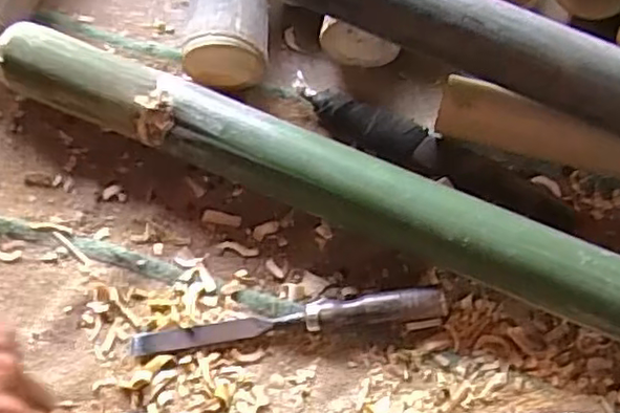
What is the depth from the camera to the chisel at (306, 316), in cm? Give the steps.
Edges: (130, 343), (445, 300)
Actual span parallel to the image plane ≈ 24.9 cm
Apparent span = √((445 - 130)² + (343 - 300)²) = 318 px
Focal length ≈ 660 px
Distance from the camera = focal length × actual span / apparent span = 660 × 24.9 / 318 = 51.7 cm
